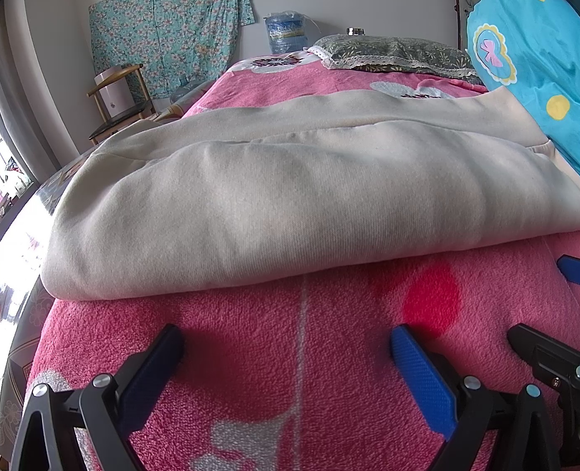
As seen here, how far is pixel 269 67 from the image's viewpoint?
628mm

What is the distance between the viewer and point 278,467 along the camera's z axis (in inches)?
2.57

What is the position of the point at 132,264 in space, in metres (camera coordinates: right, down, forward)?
(-0.068, 0.011, 0.096)

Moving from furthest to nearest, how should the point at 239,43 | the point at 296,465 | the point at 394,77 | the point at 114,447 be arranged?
1. the point at 239,43
2. the point at 394,77
3. the point at 296,465
4. the point at 114,447

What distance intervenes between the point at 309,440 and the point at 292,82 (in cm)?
59.0

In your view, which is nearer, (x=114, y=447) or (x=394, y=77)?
(x=114, y=447)

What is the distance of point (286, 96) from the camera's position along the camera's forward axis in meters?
0.434

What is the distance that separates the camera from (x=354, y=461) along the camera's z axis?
0.211 feet

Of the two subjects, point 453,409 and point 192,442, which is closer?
point 453,409

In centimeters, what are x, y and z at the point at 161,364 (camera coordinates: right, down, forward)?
(-4.9, 4.8, 8.0)

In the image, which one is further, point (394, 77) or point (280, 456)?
point (394, 77)

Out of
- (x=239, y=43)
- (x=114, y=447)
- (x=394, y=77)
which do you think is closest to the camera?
(x=114, y=447)

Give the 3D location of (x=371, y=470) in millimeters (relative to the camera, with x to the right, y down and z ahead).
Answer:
(31, 84, 60)

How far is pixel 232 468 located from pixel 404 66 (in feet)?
2.172

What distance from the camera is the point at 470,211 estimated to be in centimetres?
9.4

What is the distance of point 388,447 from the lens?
0.217 ft

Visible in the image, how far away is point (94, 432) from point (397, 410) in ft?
0.335

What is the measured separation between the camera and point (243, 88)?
1.747 feet

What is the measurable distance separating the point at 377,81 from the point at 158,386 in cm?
54.9

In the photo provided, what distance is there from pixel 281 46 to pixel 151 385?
1.765m

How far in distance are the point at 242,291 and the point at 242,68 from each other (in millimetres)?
792

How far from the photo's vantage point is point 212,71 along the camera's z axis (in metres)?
1.616

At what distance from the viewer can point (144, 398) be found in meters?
0.064
